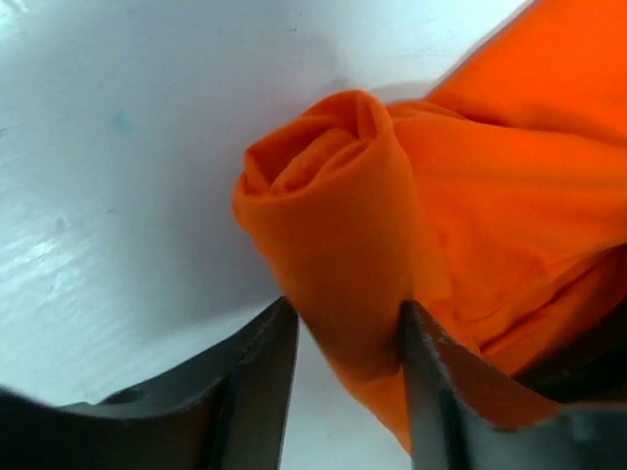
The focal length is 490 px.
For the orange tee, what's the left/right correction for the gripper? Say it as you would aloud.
Right: fifty millimetres
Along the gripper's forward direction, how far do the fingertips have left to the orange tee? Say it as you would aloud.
Thirty millimetres
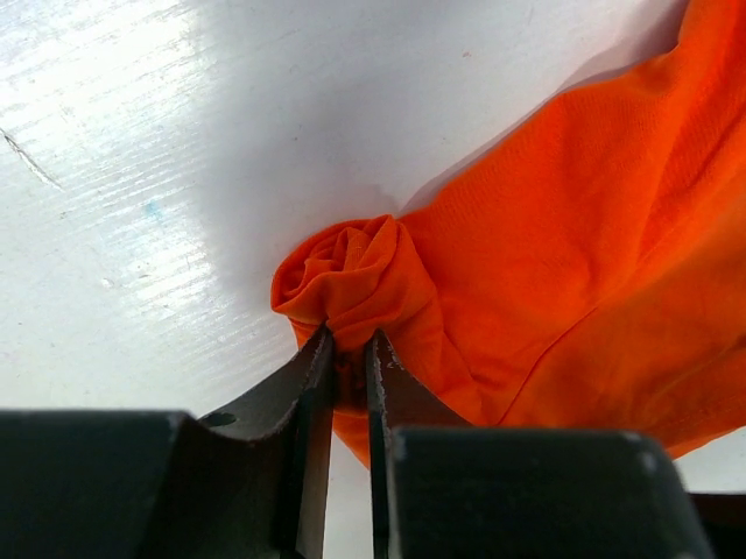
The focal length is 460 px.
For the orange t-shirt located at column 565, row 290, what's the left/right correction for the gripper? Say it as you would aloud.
Right: seventy-six millimetres
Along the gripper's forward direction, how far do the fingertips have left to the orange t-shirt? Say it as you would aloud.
Twenty-two millimetres
